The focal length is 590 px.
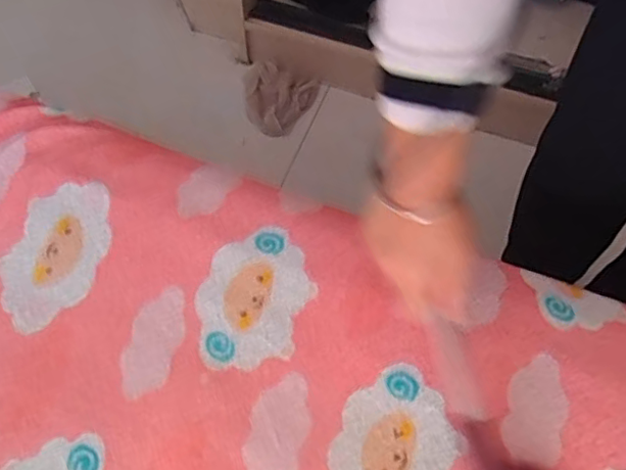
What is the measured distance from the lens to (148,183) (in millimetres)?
634

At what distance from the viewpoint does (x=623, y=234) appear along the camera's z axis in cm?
80.3

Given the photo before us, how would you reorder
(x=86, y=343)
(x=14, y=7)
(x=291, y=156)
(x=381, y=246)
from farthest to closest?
(x=14, y=7), (x=291, y=156), (x=86, y=343), (x=381, y=246)

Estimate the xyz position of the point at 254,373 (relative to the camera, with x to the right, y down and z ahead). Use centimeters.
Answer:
(-5.5, 12.9, 54.6)

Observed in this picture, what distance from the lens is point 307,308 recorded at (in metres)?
0.573

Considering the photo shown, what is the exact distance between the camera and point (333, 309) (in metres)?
0.572

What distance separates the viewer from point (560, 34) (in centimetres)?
63.0

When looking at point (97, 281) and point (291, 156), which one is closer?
point (97, 281)

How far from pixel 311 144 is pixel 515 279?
0.710 meters

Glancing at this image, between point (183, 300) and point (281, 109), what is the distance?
0.698 m

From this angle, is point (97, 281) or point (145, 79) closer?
point (97, 281)

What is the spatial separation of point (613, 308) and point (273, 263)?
341 millimetres

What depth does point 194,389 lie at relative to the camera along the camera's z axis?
21.13 inches

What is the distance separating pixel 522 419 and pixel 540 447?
26 mm

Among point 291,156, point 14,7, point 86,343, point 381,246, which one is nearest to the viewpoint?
point 381,246

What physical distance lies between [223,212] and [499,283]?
0.292m

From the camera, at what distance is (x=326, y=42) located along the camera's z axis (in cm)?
120.1

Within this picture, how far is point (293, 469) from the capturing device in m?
0.507

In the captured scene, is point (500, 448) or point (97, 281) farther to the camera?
point (97, 281)

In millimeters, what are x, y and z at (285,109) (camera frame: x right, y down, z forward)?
(-57, -256, 1196)

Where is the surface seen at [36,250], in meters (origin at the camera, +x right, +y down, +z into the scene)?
(-0.284, 0.016, 0.593)

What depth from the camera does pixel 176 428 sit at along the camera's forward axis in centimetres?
52.1

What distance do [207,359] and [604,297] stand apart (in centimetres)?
40.0
